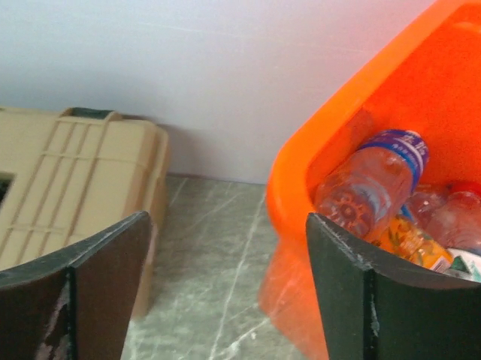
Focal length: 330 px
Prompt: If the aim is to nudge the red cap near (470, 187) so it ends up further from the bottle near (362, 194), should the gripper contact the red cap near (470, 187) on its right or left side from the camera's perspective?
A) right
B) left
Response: B

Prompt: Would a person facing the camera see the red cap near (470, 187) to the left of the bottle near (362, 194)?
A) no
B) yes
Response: B

